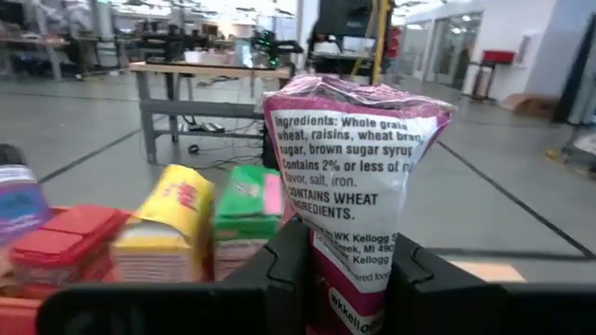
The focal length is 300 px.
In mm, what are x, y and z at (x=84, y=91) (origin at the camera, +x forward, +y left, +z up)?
(4845, 3499, 1254)

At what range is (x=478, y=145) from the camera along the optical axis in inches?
141.71

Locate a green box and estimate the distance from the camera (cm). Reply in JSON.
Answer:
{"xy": [244, 209], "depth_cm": 18.7}

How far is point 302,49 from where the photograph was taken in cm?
264.5

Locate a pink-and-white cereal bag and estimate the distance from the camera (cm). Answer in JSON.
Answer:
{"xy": [349, 159], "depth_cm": 6.7}

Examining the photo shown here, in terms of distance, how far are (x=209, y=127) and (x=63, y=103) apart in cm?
280.1

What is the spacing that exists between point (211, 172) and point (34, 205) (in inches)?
89.49

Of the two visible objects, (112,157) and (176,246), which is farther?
(112,157)

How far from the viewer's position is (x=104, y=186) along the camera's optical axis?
7.034 feet

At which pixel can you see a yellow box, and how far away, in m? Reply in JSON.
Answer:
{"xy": [168, 228], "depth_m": 0.153}

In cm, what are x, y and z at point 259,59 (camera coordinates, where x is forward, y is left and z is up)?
(244.0, 32.6, 89.1)

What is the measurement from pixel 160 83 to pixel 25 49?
4044mm

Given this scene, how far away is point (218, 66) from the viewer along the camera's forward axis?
7.366ft

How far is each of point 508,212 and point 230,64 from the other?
2388 millimetres

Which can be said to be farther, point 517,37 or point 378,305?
point 517,37

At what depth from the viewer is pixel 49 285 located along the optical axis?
0.653 feet

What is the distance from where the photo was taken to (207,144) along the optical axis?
10.037 feet

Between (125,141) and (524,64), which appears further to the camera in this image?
(524,64)

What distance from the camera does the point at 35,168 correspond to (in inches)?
90.88

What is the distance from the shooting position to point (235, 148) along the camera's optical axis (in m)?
2.999
